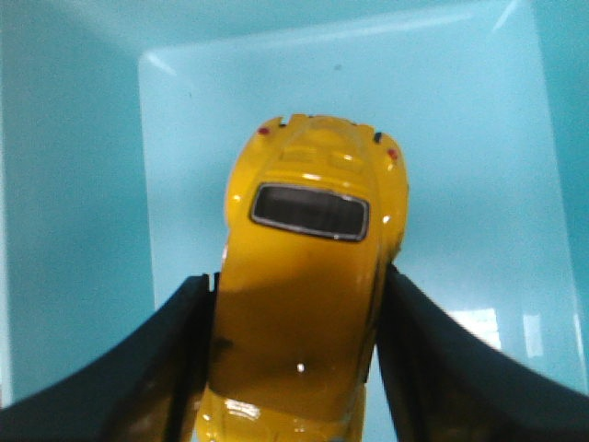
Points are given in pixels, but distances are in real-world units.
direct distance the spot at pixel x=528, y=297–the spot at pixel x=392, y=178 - 6 inches
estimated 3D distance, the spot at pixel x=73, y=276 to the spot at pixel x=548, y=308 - 9 inches
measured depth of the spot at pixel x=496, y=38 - 9 inches
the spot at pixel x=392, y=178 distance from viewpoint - 5 inches
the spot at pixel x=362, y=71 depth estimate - 10 inches
